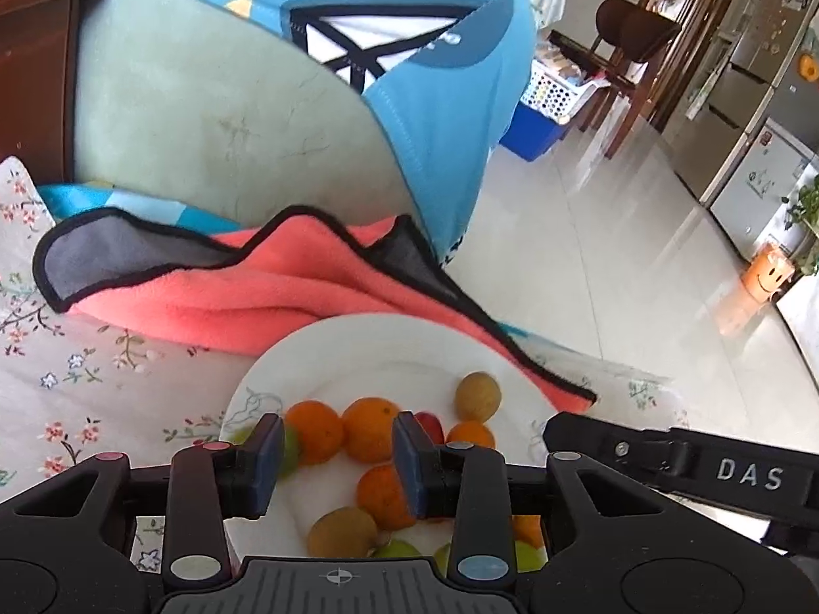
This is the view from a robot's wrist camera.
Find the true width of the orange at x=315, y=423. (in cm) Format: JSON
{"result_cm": 2.2}
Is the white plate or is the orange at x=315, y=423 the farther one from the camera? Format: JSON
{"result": "white plate"}
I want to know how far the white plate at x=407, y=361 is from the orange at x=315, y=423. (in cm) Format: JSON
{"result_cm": 8.6}
